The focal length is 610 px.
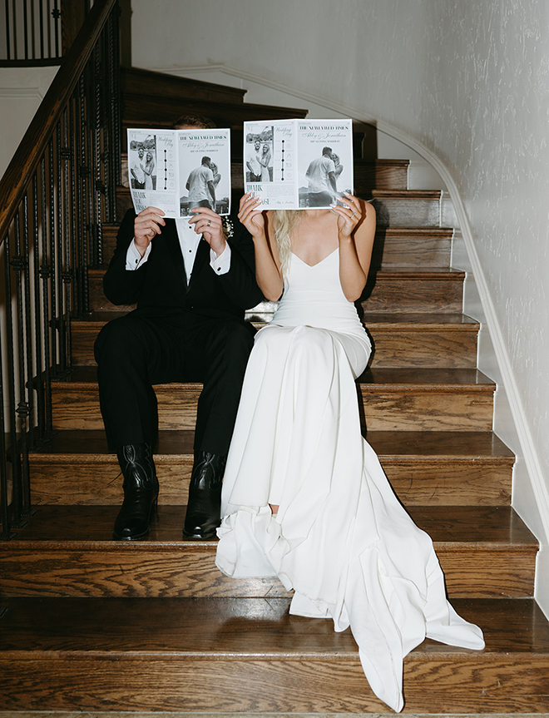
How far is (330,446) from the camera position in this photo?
5.26ft

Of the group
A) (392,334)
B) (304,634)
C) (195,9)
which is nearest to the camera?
(304,634)

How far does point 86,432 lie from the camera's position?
2.09m

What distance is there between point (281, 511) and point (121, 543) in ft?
1.45

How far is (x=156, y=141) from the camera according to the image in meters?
1.71

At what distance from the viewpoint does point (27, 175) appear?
173 centimetres

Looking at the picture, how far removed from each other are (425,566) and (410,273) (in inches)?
50.2

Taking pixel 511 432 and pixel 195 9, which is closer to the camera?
pixel 511 432

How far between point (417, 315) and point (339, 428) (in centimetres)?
98

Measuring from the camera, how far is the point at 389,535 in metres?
1.59

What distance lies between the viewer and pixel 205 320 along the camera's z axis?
200 centimetres

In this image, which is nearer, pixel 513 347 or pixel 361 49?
pixel 513 347

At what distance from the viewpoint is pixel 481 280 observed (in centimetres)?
229

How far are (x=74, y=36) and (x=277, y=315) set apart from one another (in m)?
2.24

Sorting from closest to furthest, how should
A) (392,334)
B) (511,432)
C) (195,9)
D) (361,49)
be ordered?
(511,432), (392,334), (361,49), (195,9)

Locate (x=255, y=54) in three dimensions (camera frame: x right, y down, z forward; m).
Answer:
(-0.13, -2.05, 4.15)

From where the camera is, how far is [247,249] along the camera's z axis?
2.12 m

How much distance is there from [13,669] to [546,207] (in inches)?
68.7

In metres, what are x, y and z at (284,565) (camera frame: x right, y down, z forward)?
(0.02, 0.53, 1.58)

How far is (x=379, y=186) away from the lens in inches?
127

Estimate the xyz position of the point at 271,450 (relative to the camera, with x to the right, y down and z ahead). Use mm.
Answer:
(-8, 242, 1629)

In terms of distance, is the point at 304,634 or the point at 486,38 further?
the point at 486,38

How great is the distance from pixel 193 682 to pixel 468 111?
2.20 metres
